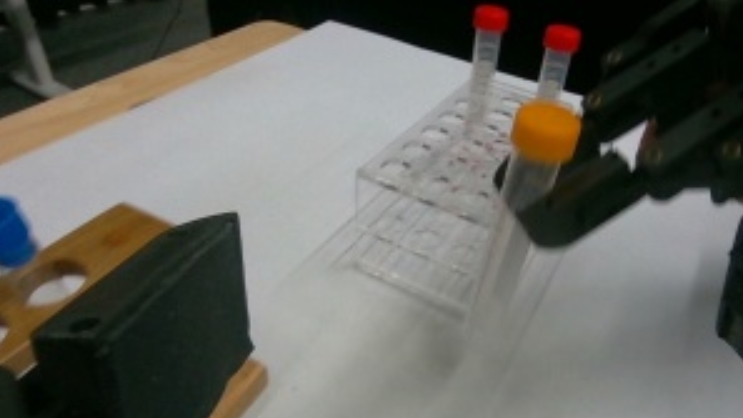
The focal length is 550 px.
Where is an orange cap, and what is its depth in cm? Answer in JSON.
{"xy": [544, 133], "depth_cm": 17.2}
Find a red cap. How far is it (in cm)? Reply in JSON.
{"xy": [564, 36], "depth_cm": 33.6}
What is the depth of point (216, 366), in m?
0.085
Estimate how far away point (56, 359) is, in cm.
6.0
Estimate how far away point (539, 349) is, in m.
0.300
